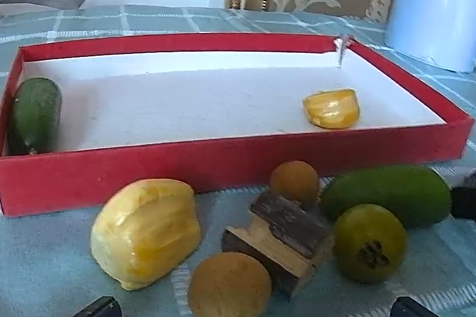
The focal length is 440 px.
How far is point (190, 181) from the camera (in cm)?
22.2
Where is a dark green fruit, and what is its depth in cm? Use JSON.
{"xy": [33, 116], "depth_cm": 21.7}
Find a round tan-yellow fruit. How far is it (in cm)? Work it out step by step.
Pixel: (230, 287)
Edges: (190, 281), (268, 301)
Apparent size = sqrt((268 - 190)^2 + (301 - 281)^2) = 81 px
True size: about 2.9 cm
Depth = focal length * true size / apparent size = 440 * 2.9 / 81 = 15.8 cm
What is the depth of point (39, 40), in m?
0.418
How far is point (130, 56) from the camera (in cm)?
35.0
